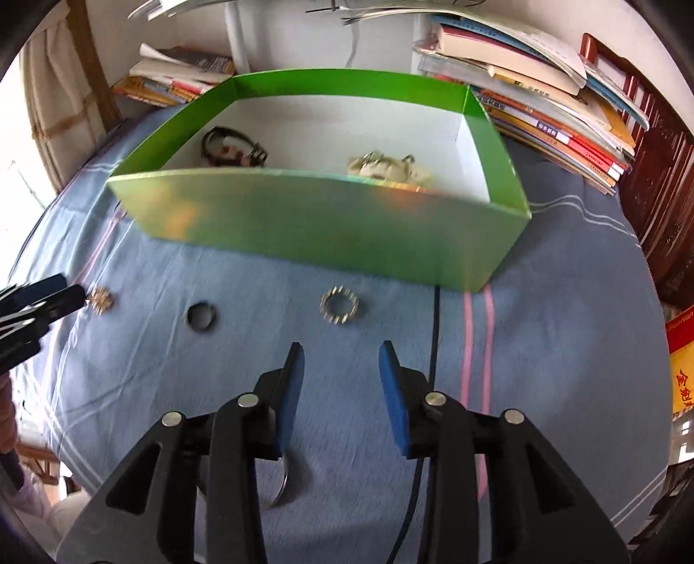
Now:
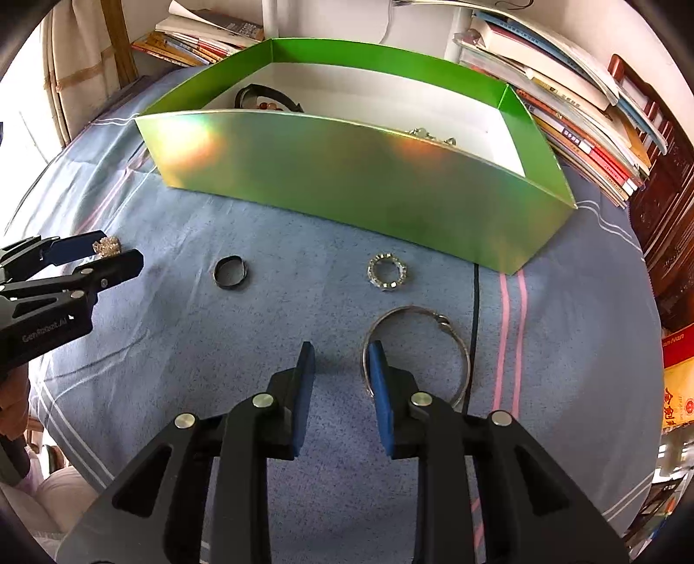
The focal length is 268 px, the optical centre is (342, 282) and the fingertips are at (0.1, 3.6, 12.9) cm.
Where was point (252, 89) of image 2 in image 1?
[217, 131]
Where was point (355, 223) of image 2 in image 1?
[311, 261]
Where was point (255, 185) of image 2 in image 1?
[222, 233]
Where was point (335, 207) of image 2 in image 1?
[294, 248]
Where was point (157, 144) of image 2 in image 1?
[132, 203]
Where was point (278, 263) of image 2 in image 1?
[242, 305]
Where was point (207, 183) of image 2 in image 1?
[180, 234]
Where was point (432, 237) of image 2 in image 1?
[390, 267]
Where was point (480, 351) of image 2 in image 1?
[440, 377]
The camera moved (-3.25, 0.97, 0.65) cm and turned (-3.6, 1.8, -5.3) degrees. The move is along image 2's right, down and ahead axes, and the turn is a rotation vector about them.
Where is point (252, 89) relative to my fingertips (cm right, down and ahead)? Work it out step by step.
Match in image 1: (217, 131)
Lens distortion: too large to triangulate
Depth ≈ 20.6 cm
Right of the camera ≈ -9.1 cm
Down from the camera ≈ -19.4 cm
Offset = (right, down, depth) - fingertips = (-9.1, -19.4, 20.6) - (0.1, 3.6, 12.9) = (-9.2, -23.0, 7.7) cm
Between the fingers? no
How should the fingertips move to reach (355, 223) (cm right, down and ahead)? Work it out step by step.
Match in image 1: (311, 261)
Lens distortion: small
Corrected for the turn = (311, 261) rotated by (3.6, -1.8, 5.3) degrees = (305, 241)
Shift in x = 305 - 355 = -50 px
Pixels from centre = 305 - 342 = -37 px
Depth = (focal length · move right - pixels from centre · move ahead) / shift = (268 · (-3.25) - (-37) · 0.65) / (-50) = (-871 - (-24.05)) / (-50) = -846.95 / (-50) = 16.9 cm
Right of the camera = (x - centre x) · depth / focal length = (355 - 342) · 16.9 / 268 = 0.8 cm
Down from the camera = (y - centre y) · depth / focal length = (223 - 282) · 16.9 / 268 = -3.7 cm
Offset = (right, down, depth) - fingertips = (0.8, -3.7, 16.9) - (0.1, 3.6, 12.9) = (0.7, -7.3, 4.0) cm
Between the fingers? no
